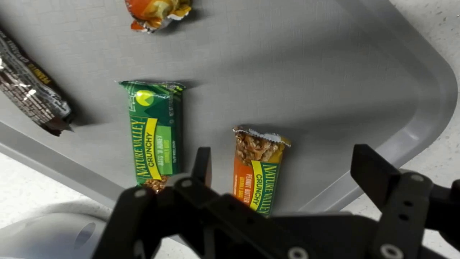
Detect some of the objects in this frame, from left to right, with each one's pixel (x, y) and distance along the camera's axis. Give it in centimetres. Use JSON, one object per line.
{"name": "brown snack bar", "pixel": [22, 80], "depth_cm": 20.3}
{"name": "green granola bar", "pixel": [155, 109], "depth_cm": 21.5}
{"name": "orange snack bag", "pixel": [258, 156], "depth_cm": 23.0}
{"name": "gray plastic tray", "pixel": [330, 77], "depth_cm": 22.0}

